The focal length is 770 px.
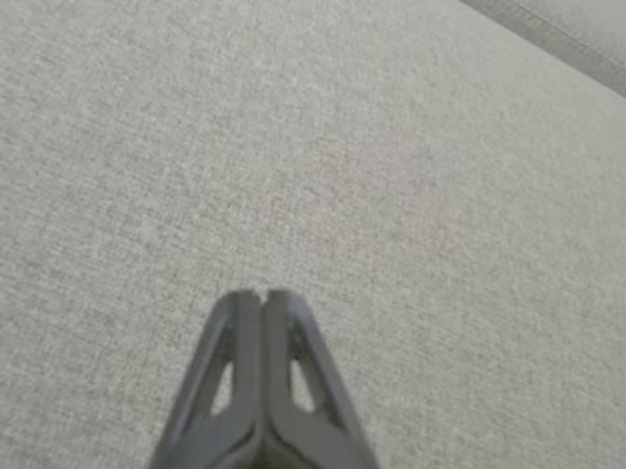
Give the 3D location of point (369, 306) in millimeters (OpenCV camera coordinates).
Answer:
(16, 21, 220)

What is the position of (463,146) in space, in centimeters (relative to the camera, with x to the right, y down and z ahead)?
(5.8, -3.4, 30.5)

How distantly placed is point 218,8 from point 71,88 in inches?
3.44

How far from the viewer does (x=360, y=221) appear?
0.792 ft

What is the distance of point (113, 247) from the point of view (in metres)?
0.189

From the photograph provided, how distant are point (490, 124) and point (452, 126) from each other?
0.084 feet

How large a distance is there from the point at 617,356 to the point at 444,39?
179 millimetres

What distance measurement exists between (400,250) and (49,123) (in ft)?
0.368

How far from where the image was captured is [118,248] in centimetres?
19.0

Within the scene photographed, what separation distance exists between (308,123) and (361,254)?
0.185ft

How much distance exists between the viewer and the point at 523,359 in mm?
239

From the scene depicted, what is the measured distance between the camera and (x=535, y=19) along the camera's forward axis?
67.6 cm

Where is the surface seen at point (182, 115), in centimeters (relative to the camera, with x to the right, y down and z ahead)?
(-4.0, -3.6, 23.3)

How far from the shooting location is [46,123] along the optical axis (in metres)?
0.203

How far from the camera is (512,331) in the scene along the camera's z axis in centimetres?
24.6

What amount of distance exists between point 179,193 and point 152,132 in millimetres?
23

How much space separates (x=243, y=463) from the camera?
0.075 meters

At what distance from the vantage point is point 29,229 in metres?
0.180

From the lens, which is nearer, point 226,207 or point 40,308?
point 40,308
